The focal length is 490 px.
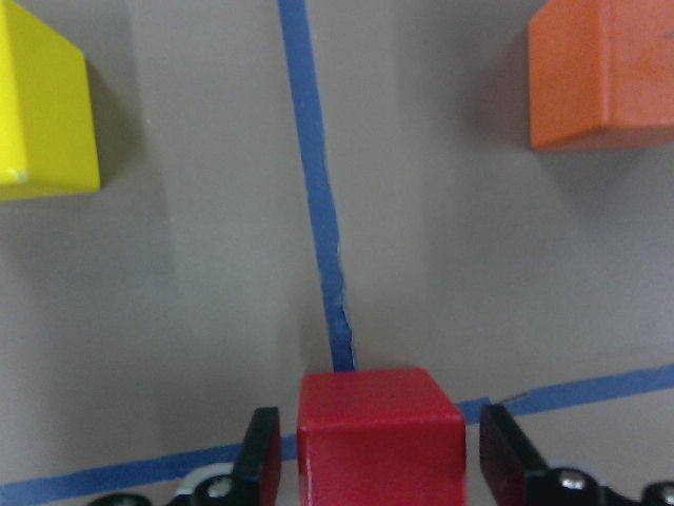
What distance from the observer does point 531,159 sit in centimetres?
20.1

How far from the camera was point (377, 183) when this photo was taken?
7.85 inches

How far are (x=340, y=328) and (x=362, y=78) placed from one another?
10.2 cm

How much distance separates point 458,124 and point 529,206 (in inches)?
1.77

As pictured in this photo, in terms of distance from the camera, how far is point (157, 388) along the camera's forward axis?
0.650 ft

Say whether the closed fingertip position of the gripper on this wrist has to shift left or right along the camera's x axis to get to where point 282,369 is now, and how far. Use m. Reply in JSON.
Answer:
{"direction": "left", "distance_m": 0.036}

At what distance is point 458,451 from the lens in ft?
0.520

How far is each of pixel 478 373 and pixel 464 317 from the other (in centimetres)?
2.5

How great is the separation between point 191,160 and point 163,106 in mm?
23

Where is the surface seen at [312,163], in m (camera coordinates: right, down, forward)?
(-0.012, -0.036, 0.197)

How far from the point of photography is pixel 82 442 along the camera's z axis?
197 mm

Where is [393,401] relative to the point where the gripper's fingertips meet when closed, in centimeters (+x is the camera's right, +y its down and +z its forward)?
(0.6, -0.6, 1.1)

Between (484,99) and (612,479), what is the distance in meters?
0.173

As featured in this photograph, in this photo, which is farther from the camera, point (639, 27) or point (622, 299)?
point (622, 299)

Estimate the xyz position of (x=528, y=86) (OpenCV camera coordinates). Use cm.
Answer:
(7.6, -6.7, 19.8)

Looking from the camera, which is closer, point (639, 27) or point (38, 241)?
point (639, 27)

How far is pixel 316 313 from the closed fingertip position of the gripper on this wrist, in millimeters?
57

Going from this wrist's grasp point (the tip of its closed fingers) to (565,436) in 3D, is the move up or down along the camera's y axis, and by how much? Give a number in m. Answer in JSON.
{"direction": "down", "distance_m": 0.021}

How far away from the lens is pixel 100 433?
197 millimetres

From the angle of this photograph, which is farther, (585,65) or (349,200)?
(349,200)

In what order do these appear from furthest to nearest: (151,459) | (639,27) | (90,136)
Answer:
1. (151,459)
2. (90,136)
3. (639,27)

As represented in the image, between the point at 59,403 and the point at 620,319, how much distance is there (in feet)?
0.775

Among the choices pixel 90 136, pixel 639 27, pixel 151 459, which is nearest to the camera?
pixel 639 27

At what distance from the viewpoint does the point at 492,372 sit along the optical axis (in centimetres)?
20.6

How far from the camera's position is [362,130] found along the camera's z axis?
0.198 m

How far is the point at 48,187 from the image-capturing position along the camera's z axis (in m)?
0.157

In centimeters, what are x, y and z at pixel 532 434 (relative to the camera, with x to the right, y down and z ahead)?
(8.2, 7.8, 20.9)
